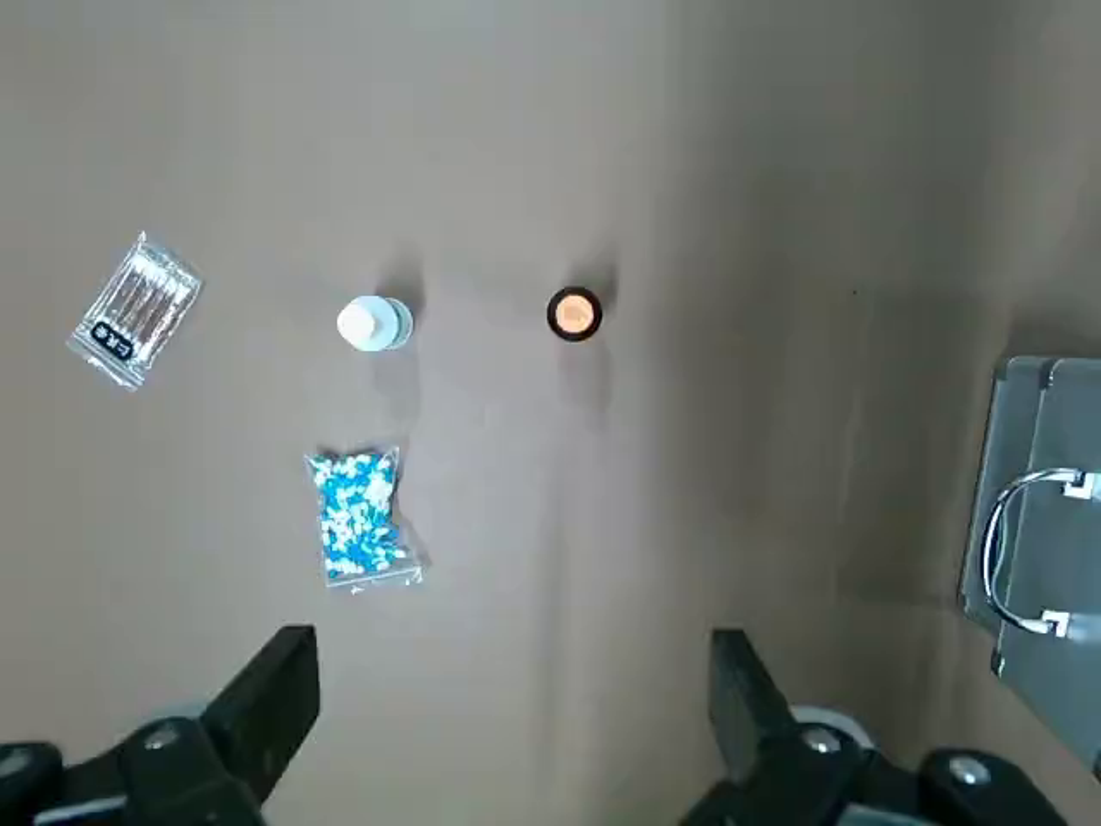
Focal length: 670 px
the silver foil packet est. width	73 millimeters
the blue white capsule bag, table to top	17 millimeters
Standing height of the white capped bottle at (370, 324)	100 millimeters
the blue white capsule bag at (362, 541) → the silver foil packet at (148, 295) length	300 millimeters
